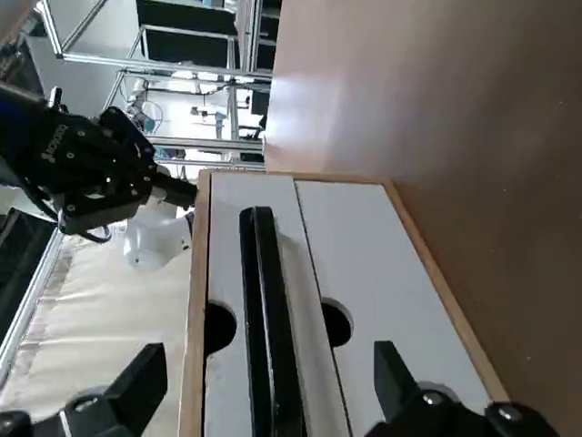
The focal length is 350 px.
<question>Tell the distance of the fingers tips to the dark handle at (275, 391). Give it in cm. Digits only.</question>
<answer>3.7</answer>
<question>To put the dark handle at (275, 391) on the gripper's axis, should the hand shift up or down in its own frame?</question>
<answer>down</answer>
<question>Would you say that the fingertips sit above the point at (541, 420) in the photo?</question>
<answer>yes</answer>
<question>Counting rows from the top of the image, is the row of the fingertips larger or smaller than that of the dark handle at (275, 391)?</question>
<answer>smaller</answer>
